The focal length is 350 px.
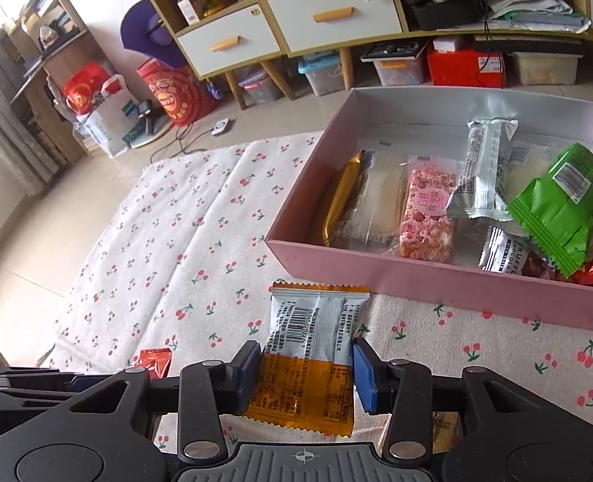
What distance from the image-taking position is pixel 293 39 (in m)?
0.96

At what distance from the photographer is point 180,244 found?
34.6 cm

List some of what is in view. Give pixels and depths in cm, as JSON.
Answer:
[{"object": "silver packet", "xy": [483, 165], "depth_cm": 20.7}, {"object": "gold bar", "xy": [342, 195], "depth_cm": 25.4}, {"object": "pink bar", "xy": [429, 212], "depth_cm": 21.6}, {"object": "silver-and-yellow snack packet", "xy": [314, 343], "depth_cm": 12.7}, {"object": "green packet", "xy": [563, 207], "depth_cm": 15.2}, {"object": "pink box", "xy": [469, 287], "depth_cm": 17.7}]

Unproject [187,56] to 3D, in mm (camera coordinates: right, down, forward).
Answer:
(-401, -681, 1117)

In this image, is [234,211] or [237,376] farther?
[234,211]

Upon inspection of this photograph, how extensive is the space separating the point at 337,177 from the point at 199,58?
43.29 inches

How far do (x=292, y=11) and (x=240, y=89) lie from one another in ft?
1.39

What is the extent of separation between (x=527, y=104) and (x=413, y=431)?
30.7 cm

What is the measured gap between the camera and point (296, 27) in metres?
0.92

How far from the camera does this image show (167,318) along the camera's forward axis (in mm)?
288

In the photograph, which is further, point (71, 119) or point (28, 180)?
point (28, 180)

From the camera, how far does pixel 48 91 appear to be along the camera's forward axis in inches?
57.46

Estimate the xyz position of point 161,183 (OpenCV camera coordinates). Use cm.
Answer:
(-18.4, -7.9, 45.1)

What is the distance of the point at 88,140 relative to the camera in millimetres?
1699

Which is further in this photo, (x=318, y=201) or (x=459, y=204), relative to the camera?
(x=318, y=201)

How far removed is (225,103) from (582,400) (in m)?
1.52

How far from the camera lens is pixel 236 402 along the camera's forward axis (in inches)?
3.48

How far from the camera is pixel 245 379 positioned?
0.323 feet
